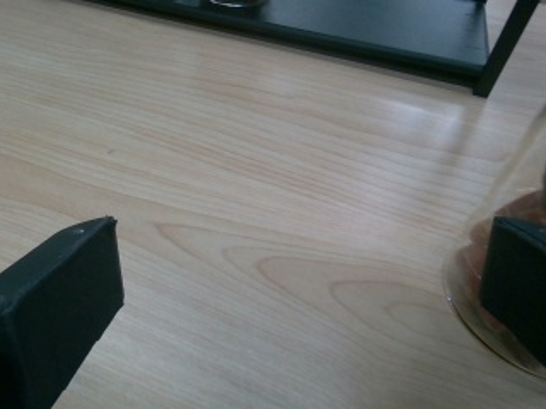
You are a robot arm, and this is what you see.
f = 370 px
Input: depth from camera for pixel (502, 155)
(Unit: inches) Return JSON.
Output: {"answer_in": 8.3}
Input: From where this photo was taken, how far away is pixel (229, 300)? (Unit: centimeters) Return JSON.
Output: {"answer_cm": 13.5}
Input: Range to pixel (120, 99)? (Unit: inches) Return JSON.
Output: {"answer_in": 8.8}
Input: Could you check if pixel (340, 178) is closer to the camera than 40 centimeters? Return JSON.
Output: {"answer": true}
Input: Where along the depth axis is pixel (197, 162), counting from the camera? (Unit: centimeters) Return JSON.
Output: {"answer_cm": 18.7}
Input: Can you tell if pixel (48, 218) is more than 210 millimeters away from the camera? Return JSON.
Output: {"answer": false}
